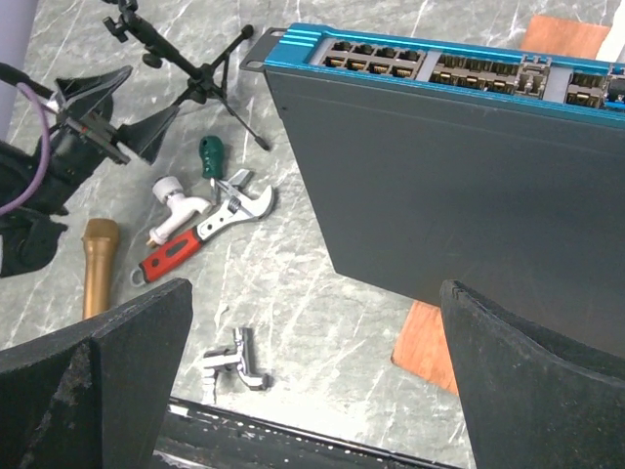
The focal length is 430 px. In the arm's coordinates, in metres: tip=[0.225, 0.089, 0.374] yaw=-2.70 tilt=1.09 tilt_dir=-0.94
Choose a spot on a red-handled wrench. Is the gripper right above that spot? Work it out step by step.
Red-handled wrench: pixel (240, 210)
Going straight down, the gripper lands at: (431, 306)
Gap right in the picture ≈ -0.245 m
Gap up in the picture ≈ 0.127 m
Picture right, in the arm's axes = (cos(yaw), sin(yaw)) = (cos(-2.70), sin(-2.70)) = (-0.904, -0.427)
Picture up, in the arm's axes = (-sin(yaw), cos(yaw)) = (0.427, -0.904)
Move = gap right × picture right + gap up × picture up = -0.245 × (-0.904, -0.427) + 0.127 × (0.427, -0.904) = (0.276, -0.010) m
New position = tip + move = (0.225, 0.089) + (0.276, -0.010) = (0.501, 0.079) m
Length of the move = √(0.276² + (-0.010)²) = 0.276 m
Lined up (within 0.02 m)? 0.276 ≥ 0.02, so no
